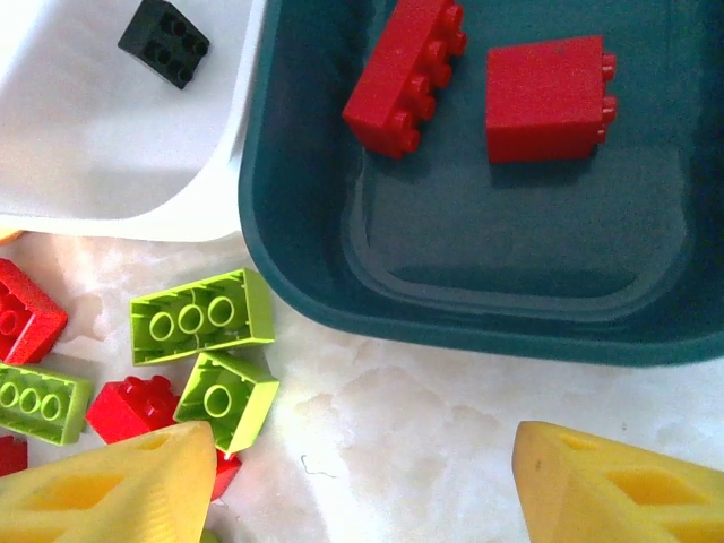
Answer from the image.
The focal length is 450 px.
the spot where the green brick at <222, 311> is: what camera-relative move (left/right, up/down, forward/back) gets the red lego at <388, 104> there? 7.3 centimeters left, 8.2 centimeters down, 2.7 centimeters forward
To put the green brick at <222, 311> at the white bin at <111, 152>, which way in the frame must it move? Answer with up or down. up
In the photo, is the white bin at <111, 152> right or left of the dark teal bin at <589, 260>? left
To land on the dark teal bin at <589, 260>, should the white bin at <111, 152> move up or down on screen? down
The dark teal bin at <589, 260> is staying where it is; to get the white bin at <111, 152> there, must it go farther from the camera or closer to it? closer
